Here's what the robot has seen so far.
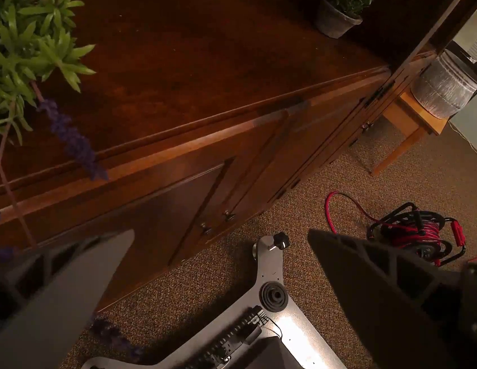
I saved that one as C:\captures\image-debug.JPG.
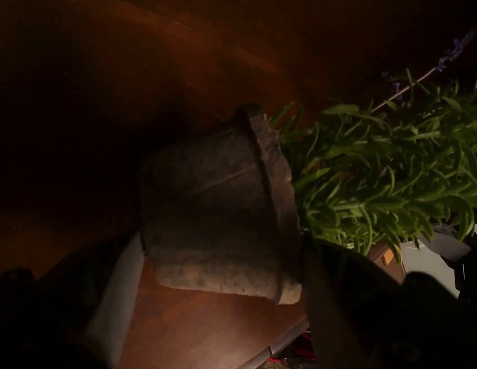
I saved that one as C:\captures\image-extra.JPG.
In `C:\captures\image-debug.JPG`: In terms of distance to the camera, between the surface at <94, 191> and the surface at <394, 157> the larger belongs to the surface at <394, 157>.
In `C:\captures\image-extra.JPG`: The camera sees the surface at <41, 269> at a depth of 11.3 centimeters.
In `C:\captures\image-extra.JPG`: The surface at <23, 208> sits 11.5 centimeters from the camera.
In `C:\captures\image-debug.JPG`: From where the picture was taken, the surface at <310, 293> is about 107.3 centimeters away.
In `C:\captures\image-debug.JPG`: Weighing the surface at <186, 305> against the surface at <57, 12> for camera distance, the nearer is the surface at <57, 12>.
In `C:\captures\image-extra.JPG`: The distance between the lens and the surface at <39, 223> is 11.8 centimeters.
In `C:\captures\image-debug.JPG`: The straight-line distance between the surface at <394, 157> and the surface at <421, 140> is 93.4 centimeters.
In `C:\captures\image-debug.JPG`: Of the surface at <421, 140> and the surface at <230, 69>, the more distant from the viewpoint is the surface at <421, 140>.
